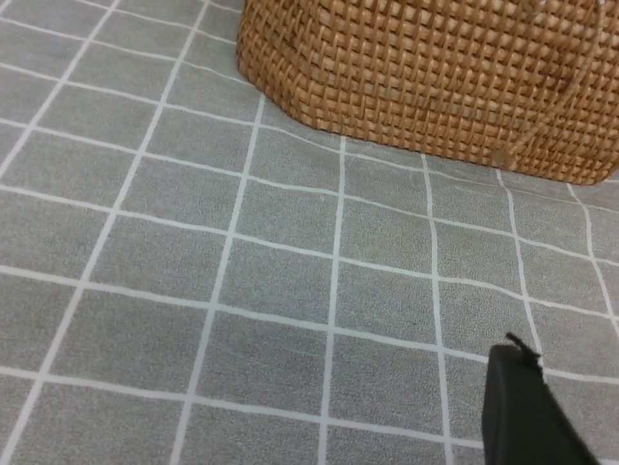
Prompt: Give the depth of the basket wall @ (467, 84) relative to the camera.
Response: 30.5 cm or so.

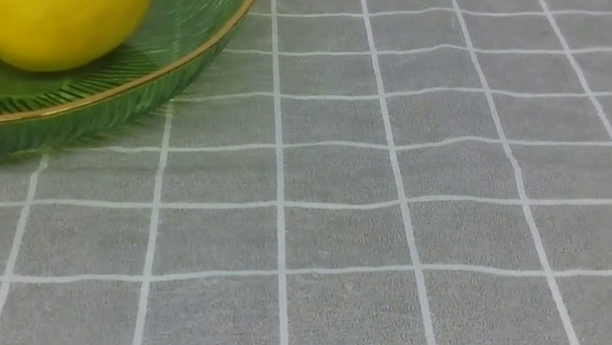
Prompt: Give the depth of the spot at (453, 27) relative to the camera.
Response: 45.1 cm or so.

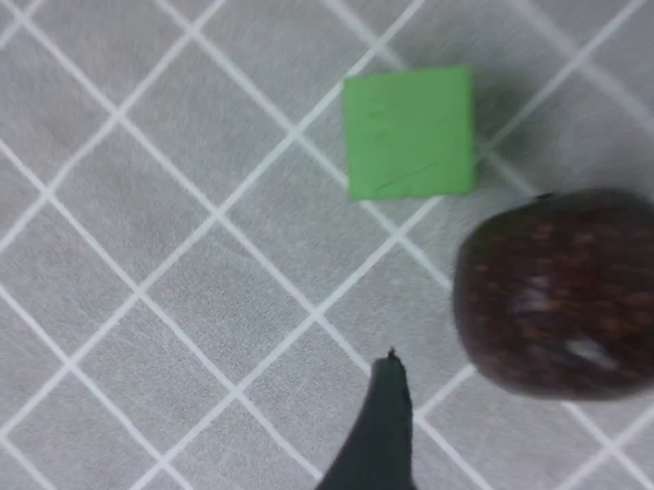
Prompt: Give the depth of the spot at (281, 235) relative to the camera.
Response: 20.9 cm or so.

